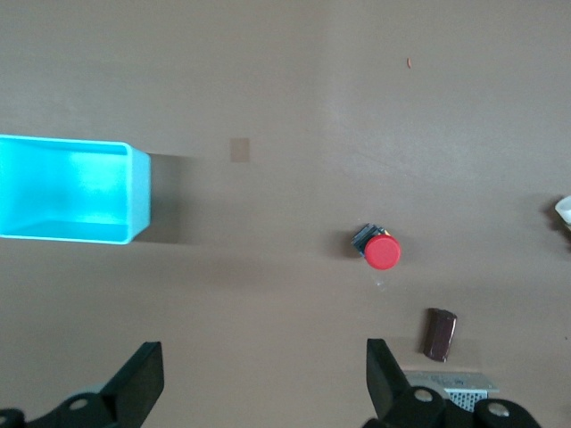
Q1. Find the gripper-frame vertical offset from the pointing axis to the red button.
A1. 0.9 cm up

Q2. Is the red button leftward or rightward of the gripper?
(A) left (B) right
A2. (B)

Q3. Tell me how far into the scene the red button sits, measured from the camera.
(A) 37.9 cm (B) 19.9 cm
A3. (A)

